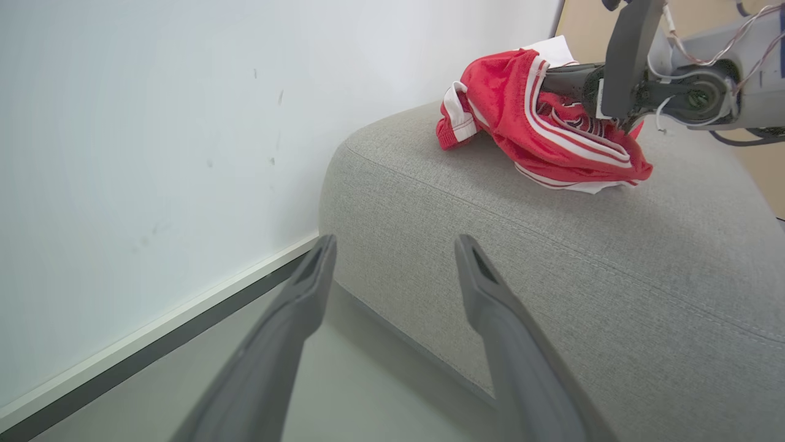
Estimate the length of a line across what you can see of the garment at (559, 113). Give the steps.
Physical size ≈ 17.2 cm
Opposite edges: (461, 77), (636, 142)
Size in the image = sqrt((636 - 461)^2 + (142 - 77)^2) = 187 px
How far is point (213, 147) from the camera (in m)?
0.387
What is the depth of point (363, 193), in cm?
36.3
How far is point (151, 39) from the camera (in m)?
0.293
